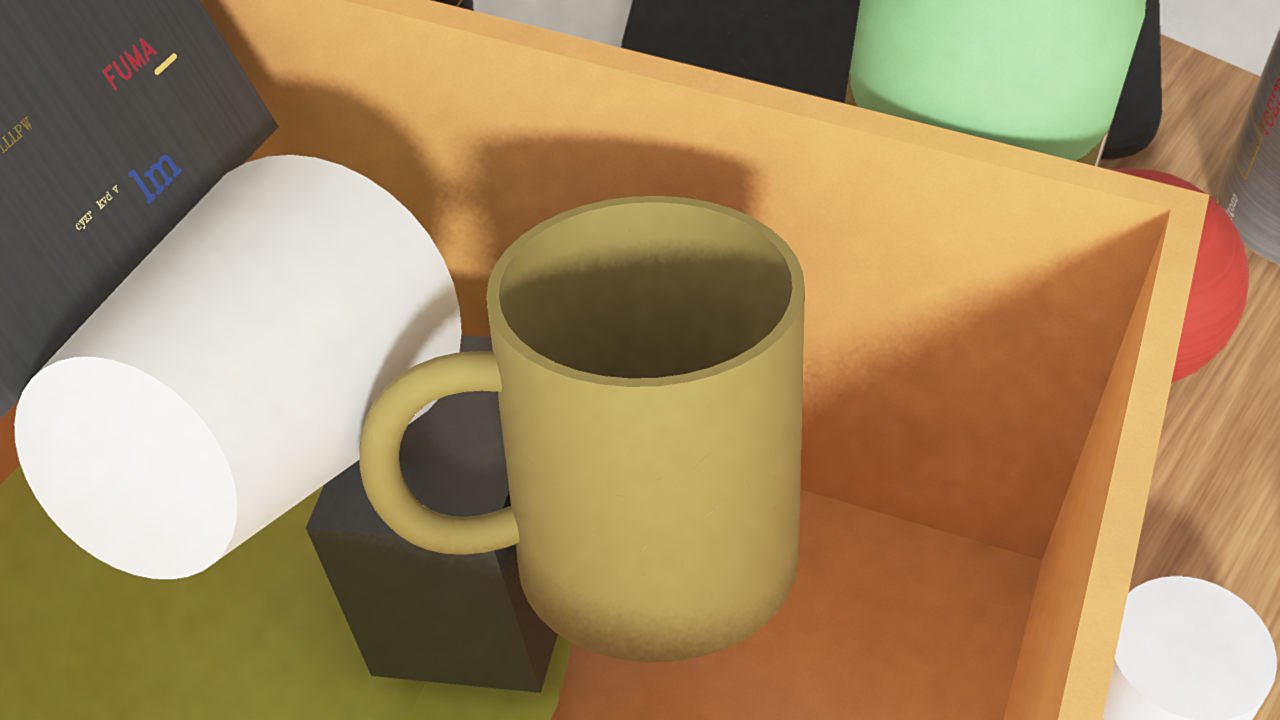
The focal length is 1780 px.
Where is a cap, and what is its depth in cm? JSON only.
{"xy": [1189, 655], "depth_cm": 53.5}
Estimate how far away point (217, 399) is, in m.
0.400
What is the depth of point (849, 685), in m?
0.554
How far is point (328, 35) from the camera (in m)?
0.511
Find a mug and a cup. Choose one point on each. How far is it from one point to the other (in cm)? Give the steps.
Mug: pixel (627, 463), depth ~ 41.6 cm
Cup: pixel (234, 366), depth ~ 40.7 cm
Gap in the image plane ~ 9.3 cm
Depth gap = 41.6 - 40.7 = 0.9 cm
Total distance = sqrt(gap in the image plane**2 + depth gap**2) = sqrt(9.3**2 + 0.9**2) = 9.3 cm
